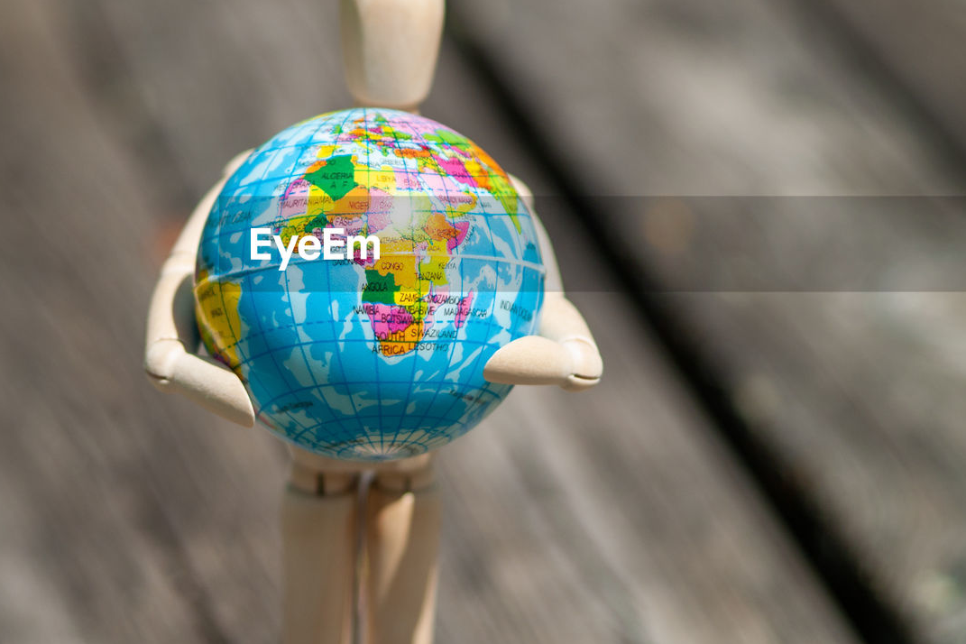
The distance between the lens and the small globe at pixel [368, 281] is 298 mm.
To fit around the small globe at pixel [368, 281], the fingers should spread 70 mm.
